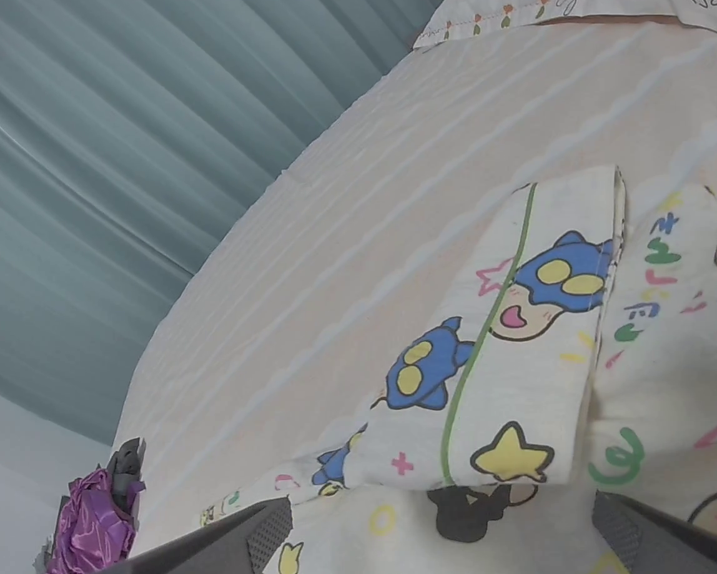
Depth estimate for point (541, 129), please.

~0.195m

how far away is point (264, 73) from point (230, 222)

~0.594m

farther from camera: point (225, 455) than point (230, 222)?

nope

